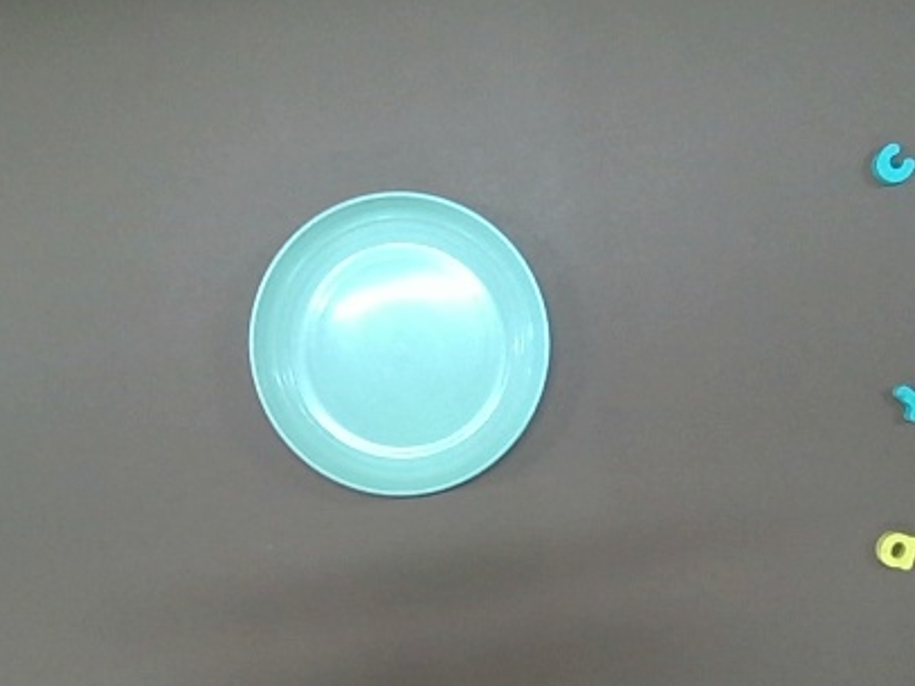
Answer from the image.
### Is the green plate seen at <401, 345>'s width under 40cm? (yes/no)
yes

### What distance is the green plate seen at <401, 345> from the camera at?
approximately 58.5cm

